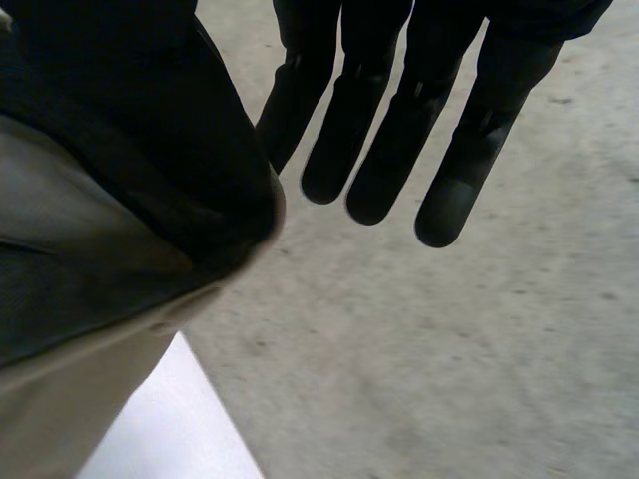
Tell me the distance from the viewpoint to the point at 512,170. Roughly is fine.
49 centimetres
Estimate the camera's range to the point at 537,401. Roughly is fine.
43 centimetres
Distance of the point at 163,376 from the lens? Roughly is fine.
39 centimetres
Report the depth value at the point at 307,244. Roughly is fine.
51 centimetres
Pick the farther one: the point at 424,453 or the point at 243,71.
the point at 243,71
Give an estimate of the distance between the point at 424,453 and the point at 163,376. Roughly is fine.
30 centimetres
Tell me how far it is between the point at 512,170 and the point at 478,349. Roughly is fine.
23 centimetres
